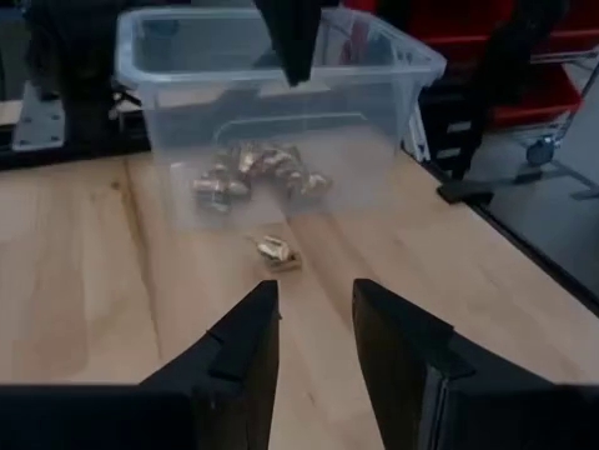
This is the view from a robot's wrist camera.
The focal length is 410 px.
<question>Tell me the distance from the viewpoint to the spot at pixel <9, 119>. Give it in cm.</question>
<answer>46.9 cm</answer>
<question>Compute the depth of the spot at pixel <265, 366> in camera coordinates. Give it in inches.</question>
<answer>3.1 in</answer>
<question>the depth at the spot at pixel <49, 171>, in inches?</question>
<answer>16.3 in</answer>
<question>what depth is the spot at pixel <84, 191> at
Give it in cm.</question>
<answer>39.5 cm</answer>
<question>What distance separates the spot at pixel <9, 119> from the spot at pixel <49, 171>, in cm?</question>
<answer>12.5 cm</answer>
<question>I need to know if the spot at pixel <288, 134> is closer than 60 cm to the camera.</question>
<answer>yes</answer>
